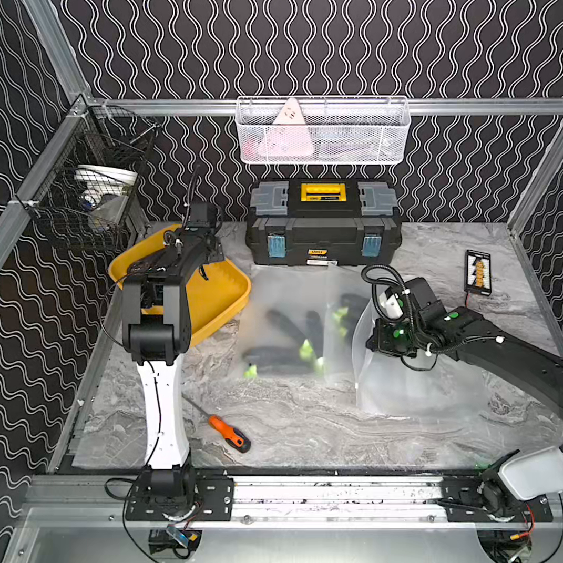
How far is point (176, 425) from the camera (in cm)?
65.4
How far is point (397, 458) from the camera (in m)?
0.811
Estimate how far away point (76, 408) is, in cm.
92.7
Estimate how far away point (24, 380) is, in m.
0.758
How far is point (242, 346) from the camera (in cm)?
96.6
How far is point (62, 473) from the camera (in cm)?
81.9
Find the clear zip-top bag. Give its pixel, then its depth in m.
(280, 335), 0.975 m
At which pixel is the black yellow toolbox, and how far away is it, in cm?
(310, 224), 99.9 cm
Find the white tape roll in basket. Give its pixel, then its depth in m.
(96, 180), 0.807 m
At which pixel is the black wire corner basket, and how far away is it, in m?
(86, 184), 0.904 m
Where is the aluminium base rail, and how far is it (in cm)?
(61, 501), 76.8 cm
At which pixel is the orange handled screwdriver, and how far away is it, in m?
(233, 436), 0.808 m
